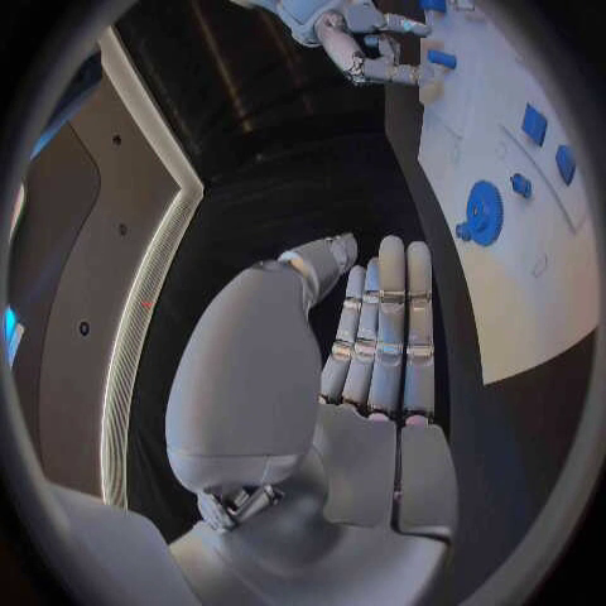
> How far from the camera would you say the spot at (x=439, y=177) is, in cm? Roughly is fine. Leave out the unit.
24
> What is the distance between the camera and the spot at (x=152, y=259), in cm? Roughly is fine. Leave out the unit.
103
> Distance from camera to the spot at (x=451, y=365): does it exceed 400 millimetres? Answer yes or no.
No
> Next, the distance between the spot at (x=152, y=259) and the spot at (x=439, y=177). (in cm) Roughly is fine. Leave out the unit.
168
